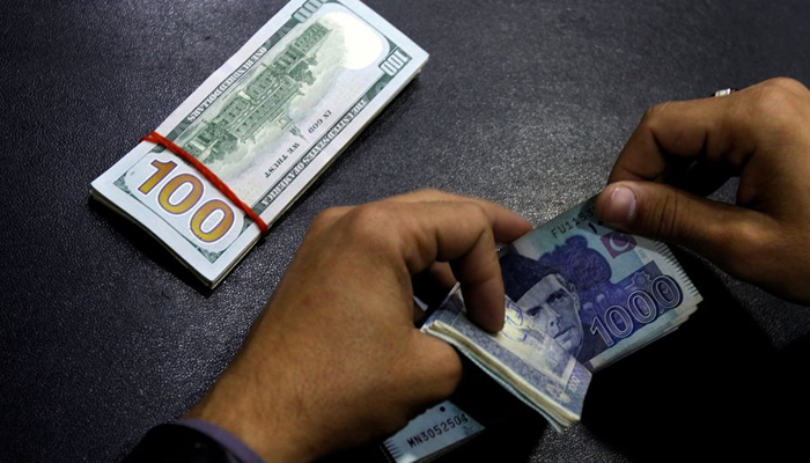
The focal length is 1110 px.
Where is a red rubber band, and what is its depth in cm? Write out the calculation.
Location: (207, 175)
Opposite edges: (152, 132), (266, 226)
Span in the image = √((266 − 152)² + (226 − 132)²) = 148 px
True span ≈ 6.4 cm
Distance from the camera = focal length × true span / span in the image = 1110 × 6.4 / 148 = 48.0 cm
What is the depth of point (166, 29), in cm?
50.2
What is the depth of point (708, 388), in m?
0.454
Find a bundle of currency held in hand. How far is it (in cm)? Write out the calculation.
Location: (567, 311)
Opposite edges: (387, 441), (669, 251)
Span in the image = √((669 − 387)² + (441 − 251)²) = 340 px
True span ≈ 13.5 cm
Distance from the camera = focal length × true span / span in the image = 1110 × 13.5 / 340 = 44.1 cm
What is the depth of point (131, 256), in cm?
46.4
